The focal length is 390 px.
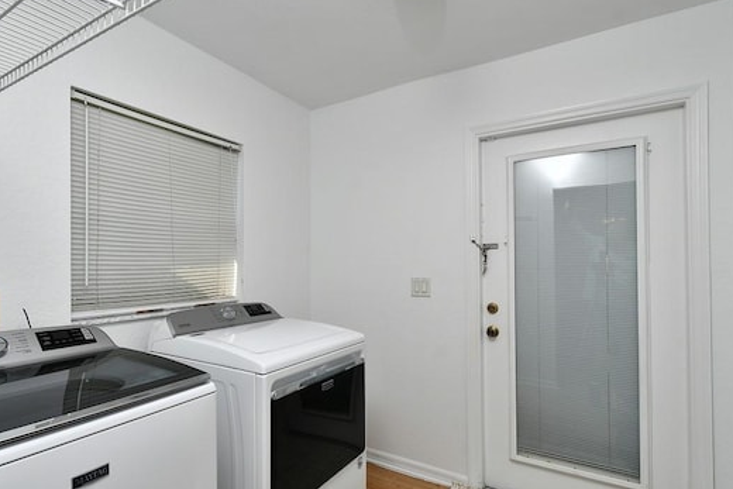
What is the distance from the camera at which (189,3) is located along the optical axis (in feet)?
5.63

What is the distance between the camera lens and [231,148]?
228 cm

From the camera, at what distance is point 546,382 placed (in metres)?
2.21

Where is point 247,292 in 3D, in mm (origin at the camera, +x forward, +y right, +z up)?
(2291, -717, -288)

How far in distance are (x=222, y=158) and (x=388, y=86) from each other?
1.17 metres

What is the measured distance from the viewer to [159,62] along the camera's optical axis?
73.1 inches

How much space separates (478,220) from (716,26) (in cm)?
128

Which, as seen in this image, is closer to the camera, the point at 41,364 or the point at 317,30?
the point at 41,364

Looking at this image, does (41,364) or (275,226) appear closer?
(41,364)

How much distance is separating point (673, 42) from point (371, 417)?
2.56m

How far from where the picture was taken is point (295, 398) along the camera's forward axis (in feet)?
4.70

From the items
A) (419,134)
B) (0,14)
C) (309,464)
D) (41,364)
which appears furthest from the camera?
(419,134)

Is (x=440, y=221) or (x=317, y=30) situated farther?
(x=440, y=221)

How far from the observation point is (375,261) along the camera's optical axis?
8.68 ft

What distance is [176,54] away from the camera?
1.94 meters

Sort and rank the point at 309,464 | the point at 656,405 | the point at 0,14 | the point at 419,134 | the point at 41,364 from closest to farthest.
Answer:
the point at 0,14 < the point at 41,364 < the point at 309,464 < the point at 656,405 < the point at 419,134

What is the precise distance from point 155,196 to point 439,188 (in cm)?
159

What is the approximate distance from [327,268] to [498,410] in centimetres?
139

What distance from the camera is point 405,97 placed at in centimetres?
259

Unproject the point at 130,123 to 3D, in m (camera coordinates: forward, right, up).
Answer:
(1.77, -1.10, 0.56)

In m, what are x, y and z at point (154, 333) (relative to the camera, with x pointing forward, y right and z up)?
(1.63, -0.93, -0.39)

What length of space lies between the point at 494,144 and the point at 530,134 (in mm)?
193

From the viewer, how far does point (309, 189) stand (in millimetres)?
2908
